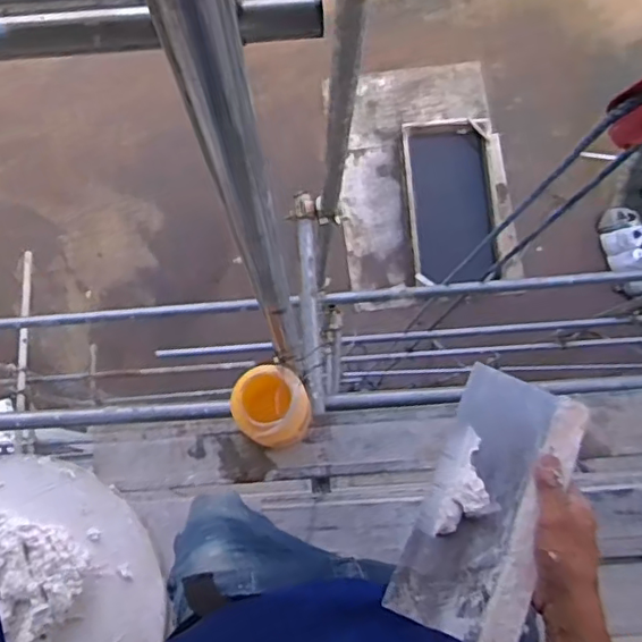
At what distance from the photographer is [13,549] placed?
1.37 metres

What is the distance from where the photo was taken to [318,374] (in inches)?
63.86

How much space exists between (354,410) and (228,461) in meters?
0.33

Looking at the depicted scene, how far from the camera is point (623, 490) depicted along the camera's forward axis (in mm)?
1483

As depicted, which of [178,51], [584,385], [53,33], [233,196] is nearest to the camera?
[178,51]

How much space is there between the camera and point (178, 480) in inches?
58.51

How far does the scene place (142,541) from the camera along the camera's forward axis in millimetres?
1415

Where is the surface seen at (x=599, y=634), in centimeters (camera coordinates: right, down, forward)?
(22.7, 25.6, 52.1)

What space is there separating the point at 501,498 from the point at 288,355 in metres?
0.67

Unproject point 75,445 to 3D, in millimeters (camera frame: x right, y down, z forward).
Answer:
(-574, 290, 1486)

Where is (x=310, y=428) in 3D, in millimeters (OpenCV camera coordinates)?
(-26, 261, 1555)

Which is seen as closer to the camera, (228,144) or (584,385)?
(228,144)

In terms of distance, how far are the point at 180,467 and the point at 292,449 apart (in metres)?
0.27

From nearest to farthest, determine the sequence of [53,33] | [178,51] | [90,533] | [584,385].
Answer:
1. [178,51]
2. [53,33]
3. [90,533]
4. [584,385]

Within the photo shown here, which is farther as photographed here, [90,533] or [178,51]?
[90,533]

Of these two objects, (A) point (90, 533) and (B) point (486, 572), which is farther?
(A) point (90, 533)

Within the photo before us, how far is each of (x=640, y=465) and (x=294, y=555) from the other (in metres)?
1.11

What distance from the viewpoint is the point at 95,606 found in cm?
137.6

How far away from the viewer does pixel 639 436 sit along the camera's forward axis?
1.52 metres

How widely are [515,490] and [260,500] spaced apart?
38.18 inches

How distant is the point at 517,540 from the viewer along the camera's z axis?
0.59 meters

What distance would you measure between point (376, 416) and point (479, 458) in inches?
36.78

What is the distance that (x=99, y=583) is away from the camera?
138.2 centimetres
